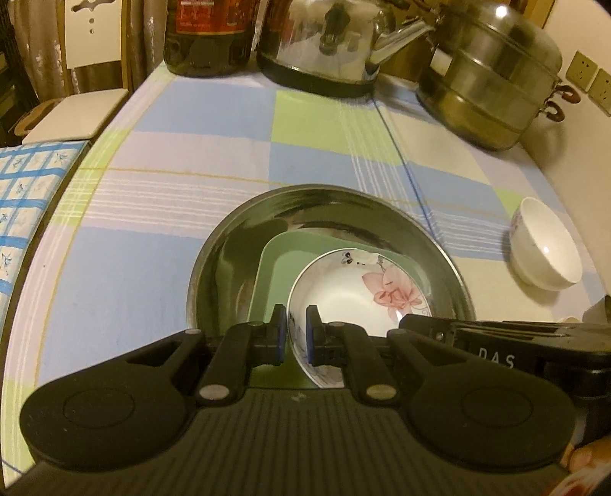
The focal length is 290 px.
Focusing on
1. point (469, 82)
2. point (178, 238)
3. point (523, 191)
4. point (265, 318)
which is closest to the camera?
point (265, 318)

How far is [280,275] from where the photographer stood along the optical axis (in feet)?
0.706

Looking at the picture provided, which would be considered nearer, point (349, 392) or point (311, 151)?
point (349, 392)

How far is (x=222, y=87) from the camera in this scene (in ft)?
1.259

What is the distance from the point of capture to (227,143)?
0.305 metres

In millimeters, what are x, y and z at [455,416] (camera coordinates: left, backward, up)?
(-34, -46, -38)

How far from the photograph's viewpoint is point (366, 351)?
8.1 cm

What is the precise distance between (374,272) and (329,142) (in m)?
0.212

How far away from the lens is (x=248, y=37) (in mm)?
382

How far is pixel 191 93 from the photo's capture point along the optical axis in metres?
0.361

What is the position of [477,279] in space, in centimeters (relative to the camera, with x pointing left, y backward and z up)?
(-19.1, -26.0, -4.1)

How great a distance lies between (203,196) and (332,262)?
0.451ft

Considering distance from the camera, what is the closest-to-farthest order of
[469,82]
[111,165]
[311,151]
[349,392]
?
1. [349,392]
2. [111,165]
3. [311,151]
4. [469,82]

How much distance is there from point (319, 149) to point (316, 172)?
0.046m

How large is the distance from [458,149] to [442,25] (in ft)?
0.783

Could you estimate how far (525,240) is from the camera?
0.233 meters

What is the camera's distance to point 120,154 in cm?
26.3

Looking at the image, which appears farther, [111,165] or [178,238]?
[111,165]

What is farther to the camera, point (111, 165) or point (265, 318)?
point (111, 165)

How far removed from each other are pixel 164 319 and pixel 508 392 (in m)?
0.198

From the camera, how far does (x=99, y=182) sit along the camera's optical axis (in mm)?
235

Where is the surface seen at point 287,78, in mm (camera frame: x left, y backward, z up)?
(17, -407, 263)

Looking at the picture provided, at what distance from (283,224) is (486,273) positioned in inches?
9.12
